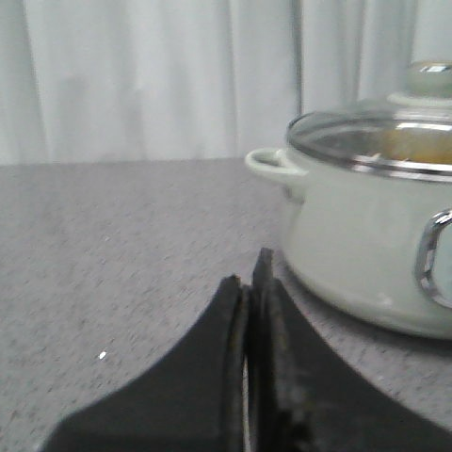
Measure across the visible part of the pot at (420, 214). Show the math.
Actual size ≈ 19.0 cm
Opposite edges: (401, 92), (401, 330)
Apparent size = 330 - 92 = 238 px
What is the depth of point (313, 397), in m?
0.067
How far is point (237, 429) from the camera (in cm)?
7.6
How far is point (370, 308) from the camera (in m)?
0.328
